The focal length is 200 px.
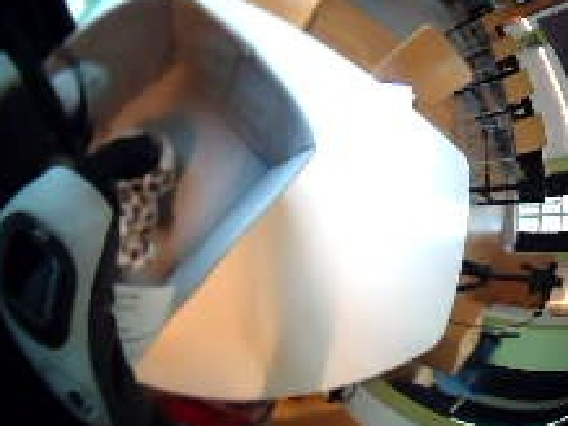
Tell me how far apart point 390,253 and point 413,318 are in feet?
0.81

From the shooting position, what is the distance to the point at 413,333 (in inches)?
18.10

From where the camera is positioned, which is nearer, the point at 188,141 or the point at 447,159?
the point at 188,141

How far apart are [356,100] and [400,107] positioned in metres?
0.16

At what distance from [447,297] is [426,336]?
0.15m

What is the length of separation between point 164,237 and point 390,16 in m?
2.81

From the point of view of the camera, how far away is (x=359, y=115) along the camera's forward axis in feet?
1.25

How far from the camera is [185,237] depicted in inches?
10.79

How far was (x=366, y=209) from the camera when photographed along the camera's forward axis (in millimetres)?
390

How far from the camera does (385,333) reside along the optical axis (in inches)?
16.61

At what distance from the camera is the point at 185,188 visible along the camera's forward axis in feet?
0.90

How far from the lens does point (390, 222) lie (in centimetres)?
41.2

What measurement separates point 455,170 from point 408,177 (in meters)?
0.29

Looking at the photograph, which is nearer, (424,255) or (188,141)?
(188,141)

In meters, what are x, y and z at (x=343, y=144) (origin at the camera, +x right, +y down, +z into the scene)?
(0.121, -0.140, 0.371)

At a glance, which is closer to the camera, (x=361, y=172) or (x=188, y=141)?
(x=188, y=141)

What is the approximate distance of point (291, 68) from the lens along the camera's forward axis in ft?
1.10

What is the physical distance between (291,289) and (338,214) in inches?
6.49

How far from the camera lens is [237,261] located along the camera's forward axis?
1.052ft

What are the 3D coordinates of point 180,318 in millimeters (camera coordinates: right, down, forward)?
(-175, 177, 291)

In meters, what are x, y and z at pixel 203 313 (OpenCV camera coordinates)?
(-0.136, 0.167, 0.302)
